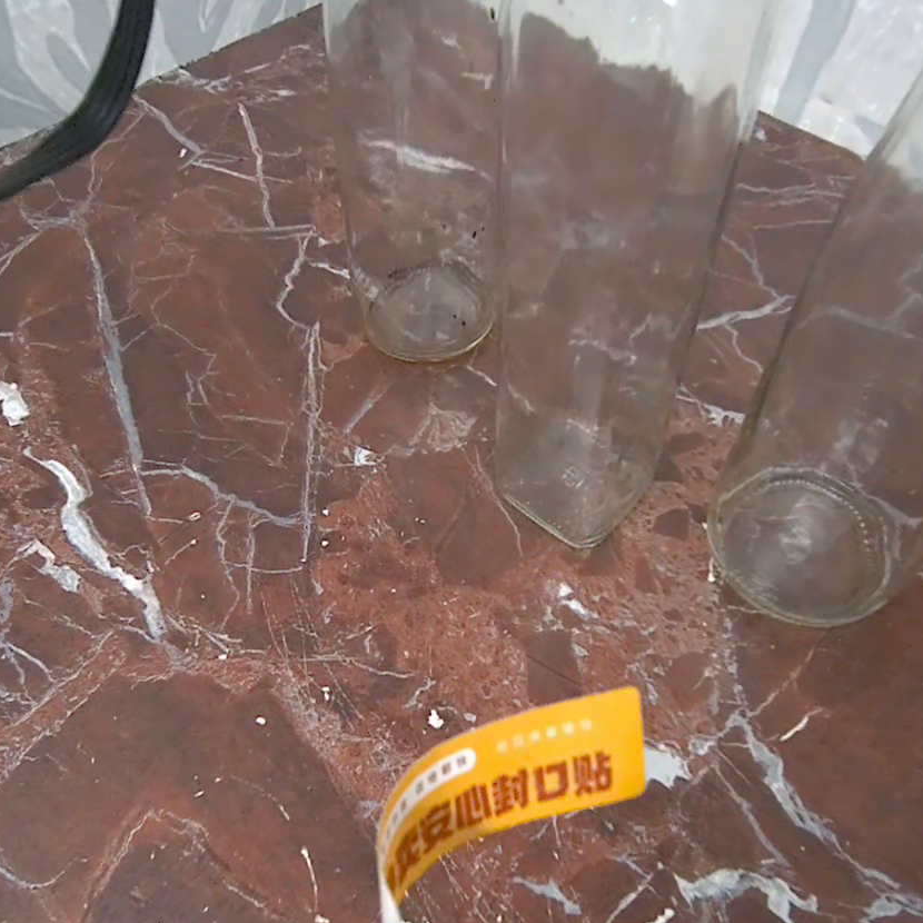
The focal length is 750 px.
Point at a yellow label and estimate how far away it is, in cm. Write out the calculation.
Position in the image: (545, 762)
Endpoints: (378, 840), (641, 724)
Apparent span = √((641 − 378)² + (840 − 724)²) = 287 px
True span ≈ 4.8 cm
Depth = focal length × true span / apparent span = 750 × 4.8 / 287 = 12.5 cm
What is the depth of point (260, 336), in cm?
39.3
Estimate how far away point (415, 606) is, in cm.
30.2
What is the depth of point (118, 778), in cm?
27.1
